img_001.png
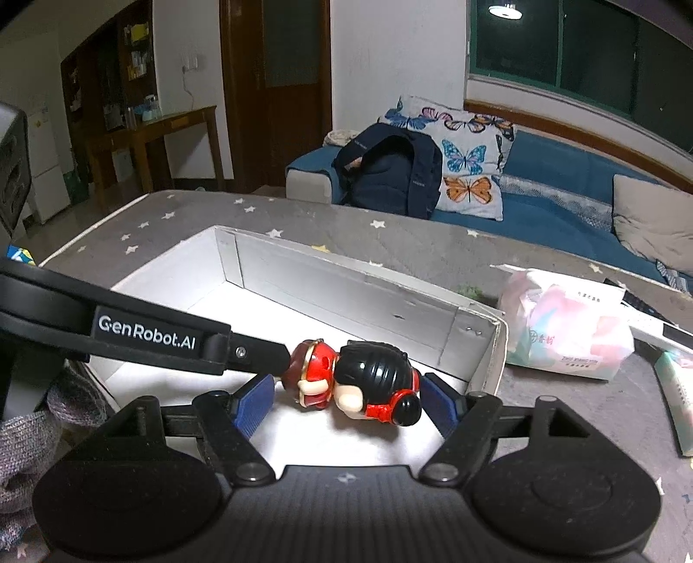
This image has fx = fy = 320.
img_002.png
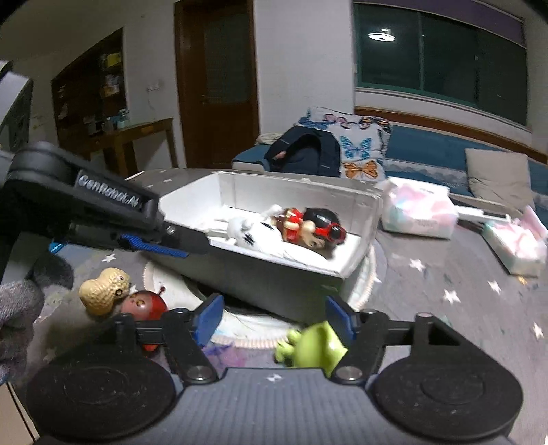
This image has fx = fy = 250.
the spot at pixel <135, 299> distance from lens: 20.4 centimeters
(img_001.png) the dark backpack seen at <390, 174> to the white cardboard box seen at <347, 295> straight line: 103.9 centimeters
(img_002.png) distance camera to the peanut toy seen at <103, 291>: 23.7 centimeters
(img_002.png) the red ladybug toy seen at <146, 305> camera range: 20.4 centimeters
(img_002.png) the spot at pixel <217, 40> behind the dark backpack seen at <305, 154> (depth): 62.4 centimeters
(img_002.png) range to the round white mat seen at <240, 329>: 24.2 centimeters
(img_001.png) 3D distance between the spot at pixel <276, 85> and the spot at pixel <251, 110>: 28.2 centimeters
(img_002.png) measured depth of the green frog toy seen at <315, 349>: 16.5 centimeters
